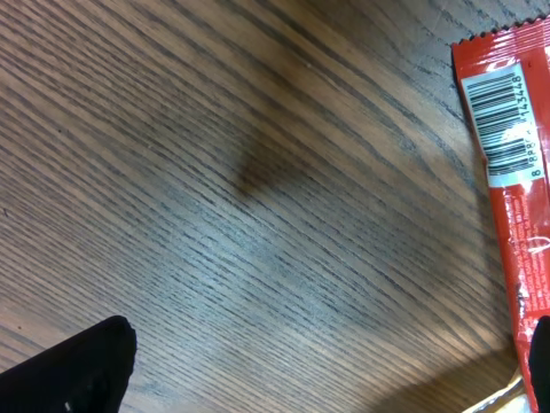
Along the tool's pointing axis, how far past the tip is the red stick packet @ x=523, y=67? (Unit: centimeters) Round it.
4 cm
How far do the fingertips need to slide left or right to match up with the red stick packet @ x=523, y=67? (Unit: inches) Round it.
2 in right
